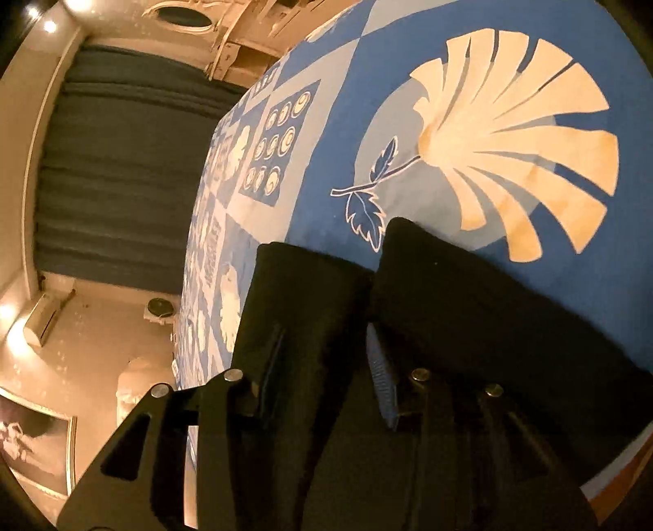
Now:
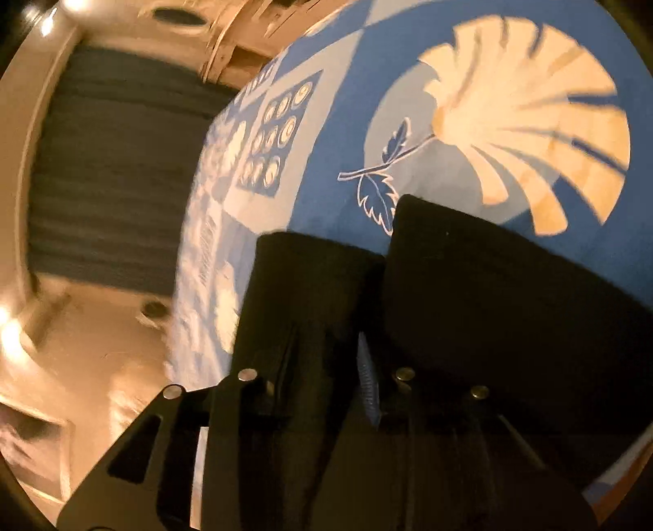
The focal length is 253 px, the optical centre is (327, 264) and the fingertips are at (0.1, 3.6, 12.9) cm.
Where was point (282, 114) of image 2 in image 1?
[283, 123]
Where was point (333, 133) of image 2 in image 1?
[328, 147]
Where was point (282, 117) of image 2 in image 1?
[282, 125]
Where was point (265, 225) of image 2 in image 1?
[265, 233]
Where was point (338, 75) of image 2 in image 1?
[334, 86]
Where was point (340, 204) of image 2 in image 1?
[332, 219]
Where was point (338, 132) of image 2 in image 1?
[332, 146]
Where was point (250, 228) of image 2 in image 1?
[252, 234]
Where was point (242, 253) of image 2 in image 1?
[245, 258]
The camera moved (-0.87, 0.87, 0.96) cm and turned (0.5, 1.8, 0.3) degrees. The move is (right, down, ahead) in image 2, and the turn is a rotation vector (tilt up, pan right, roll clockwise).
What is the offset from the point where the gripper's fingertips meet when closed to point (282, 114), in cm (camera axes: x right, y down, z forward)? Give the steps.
Match in image 1: (283, 123)
Lens distortion: too large to triangulate
Depth ≈ 22.9 cm
Right of the camera ≈ -4.7 cm
Down from the camera ≈ -15.8 cm
From the fingertips = (right, down, depth) − fingertips = (-4.7, -15.8, 22.9) − (0.1, 3.6, 12.9) = (-4.8, -19.4, 10.0) cm
Between the fingers? no
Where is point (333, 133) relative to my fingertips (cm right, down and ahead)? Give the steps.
Match in image 1: (328, 147)
Lens distortion: too large to triangulate
Depth ≈ 15.2 cm
Right of the camera ≈ 0.4 cm
Down from the camera ≈ -8.7 cm
From the fingertips = (right, down, depth) − fingertips = (0.4, -8.7, 15.2) − (0.1, 3.6, 12.9) = (0.3, -12.3, 2.3) cm
Between the fingers? no
